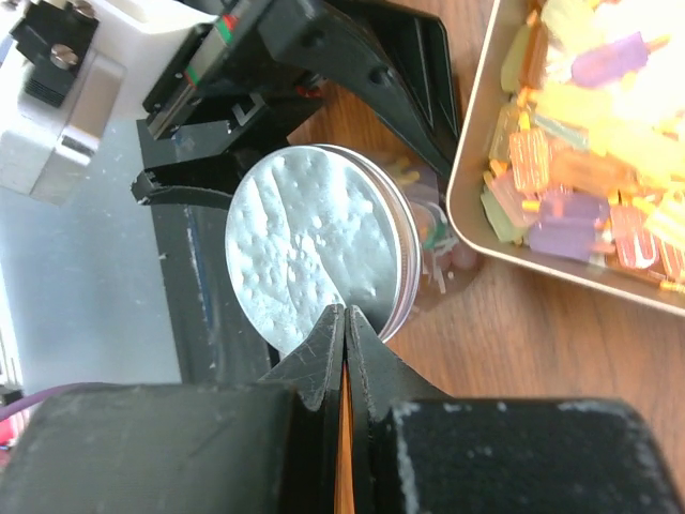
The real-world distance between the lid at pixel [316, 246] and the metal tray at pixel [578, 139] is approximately 12.1 centimeters.
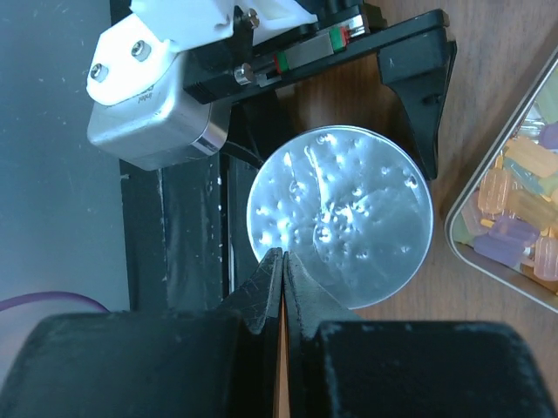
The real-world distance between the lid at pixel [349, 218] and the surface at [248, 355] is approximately 12.4 centimeters.
